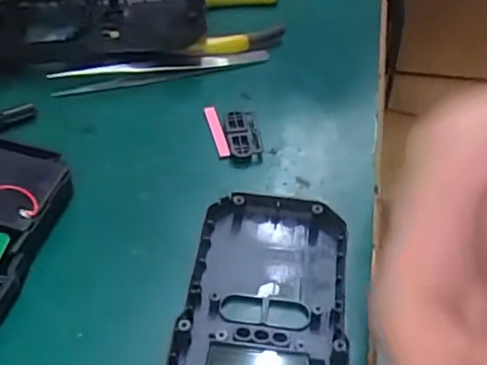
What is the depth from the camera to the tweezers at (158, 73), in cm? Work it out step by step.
Edge pixels: (52, 83), (268, 53)
Actual size parallel to the image plane ≈ 10.6 cm
Size in the image = √((268 - 52)² + (83 - 53)²) = 218 px
Focal length ≈ 540 px
Depth = focal length × actual size / size in the image = 540 × 10.6 / 218 = 26.3 cm
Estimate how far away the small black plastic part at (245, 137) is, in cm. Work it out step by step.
Edge pixels: (236, 111), (248, 164)
Actual size parallel to the image plane ≈ 2.5 cm
Size in the image = √((248 - 236)² + (164 - 111)²) = 54 px
Depth = focal length × actual size / size in the image = 540 × 2.5 / 54 = 25.0 cm
